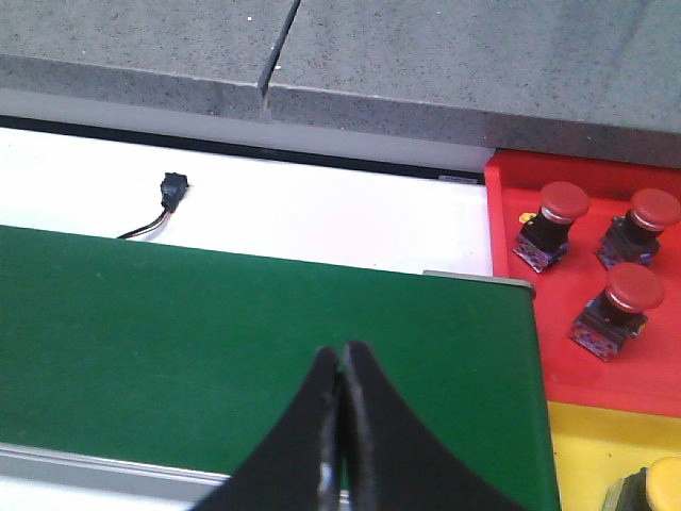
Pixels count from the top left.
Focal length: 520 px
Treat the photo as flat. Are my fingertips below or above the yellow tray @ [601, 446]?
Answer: above
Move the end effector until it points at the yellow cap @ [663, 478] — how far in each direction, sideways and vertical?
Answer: right 14.6 cm, then down 11.5 cm
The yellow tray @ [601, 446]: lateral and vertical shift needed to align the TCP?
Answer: right 17.9 cm, then down 18.9 cm
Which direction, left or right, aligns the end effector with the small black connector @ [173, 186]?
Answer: left
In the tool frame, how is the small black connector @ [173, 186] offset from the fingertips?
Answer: left 15.9 cm, then down 5.2 cm, then forward 38.0 cm
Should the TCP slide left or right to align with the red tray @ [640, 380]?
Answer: right
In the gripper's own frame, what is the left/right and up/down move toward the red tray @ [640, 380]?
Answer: right 22.2 cm, then down 16.4 cm
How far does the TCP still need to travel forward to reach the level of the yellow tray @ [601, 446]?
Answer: 19.7 cm
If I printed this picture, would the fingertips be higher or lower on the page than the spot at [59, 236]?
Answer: lower
